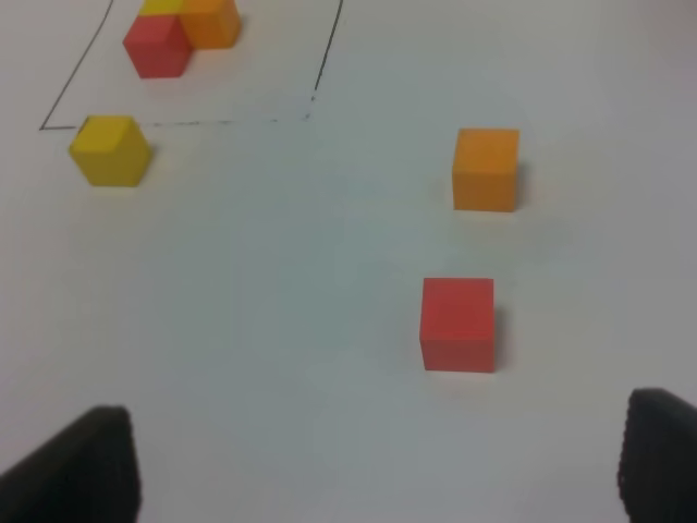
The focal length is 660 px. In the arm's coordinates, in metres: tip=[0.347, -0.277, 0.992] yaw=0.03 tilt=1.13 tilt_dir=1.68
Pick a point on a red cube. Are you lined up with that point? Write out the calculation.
Red cube: pixel (457, 323)
Where the gripper would land, going straight down: below the image
Offset right in the image: about 0.032 m
Offset up in the image: about 0.158 m
Image right, in the arm's axes = (cos(yaw), sin(yaw)) = (cos(0.03), sin(0.03)) = (1.000, 0.030)
Image up, in the arm's axes = (-sin(yaw), cos(yaw)) = (-0.030, 1.000)
Move = offset right * image right + offset up * image up = 0.032 * (1.000, 0.030) + 0.158 * (-0.030, 1.000) = (0.027, 0.159) m
Goal = tip + move = (0.347, -0.277) + (0.027, 0.159) = (0.374, -0.118) m
Length of the move = sqrt(0.027^2 + 0.159^2) = 0.161 m
Lined up (within 0.02 m)? 0.161 >= 0.02, so no
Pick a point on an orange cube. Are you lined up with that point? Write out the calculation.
Orange cube: pixel (487, 168)
Where the gripper would land, going straight down: below the image
Offset right in the image: about 0.065 m
Offset up in the image: about 0.270 m
Image right, in the arm's axes = (cos(yaw), sin(yaw)) = (cos(0.03), sin(0.03)) = (1.000, 0.030)
Image up, in the arm's axes = (-sin(yaw), cos(yaw)) = (-0.030, 1.000)
Move = offset right * image right + offset up * image up = 0.065 * (1.000, 0.030) + 0.270 * (-0.030, 1.000) = (0.057, 0.272) m
Goal = tip + move = (0.347, -0.277) + (0.057, 0.272) = (0.404, -0.005) m
Length of the move = sqrt(0.057^2 + 0.272^2) = 0.278 m
Lined up (within 0.02 m)? 0.278 >= 0.02, so no
